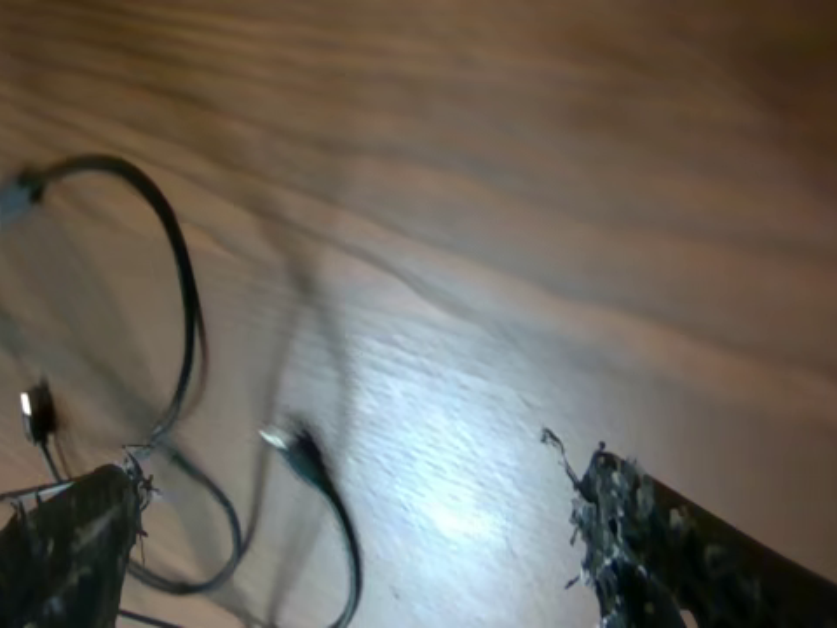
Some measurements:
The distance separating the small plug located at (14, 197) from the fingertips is 26.6 centimetres.
